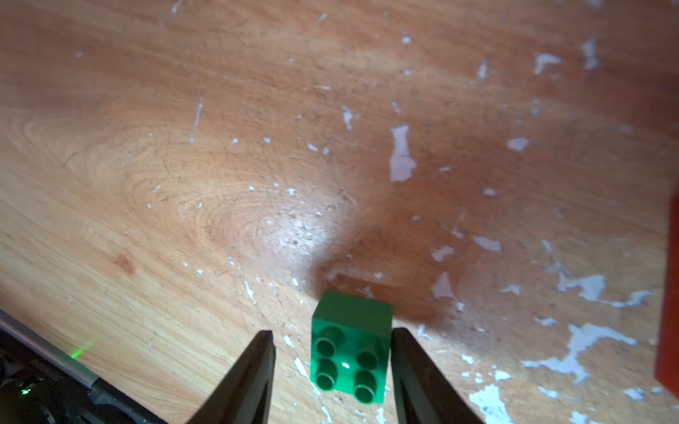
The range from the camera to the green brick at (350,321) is 10 centimeters.
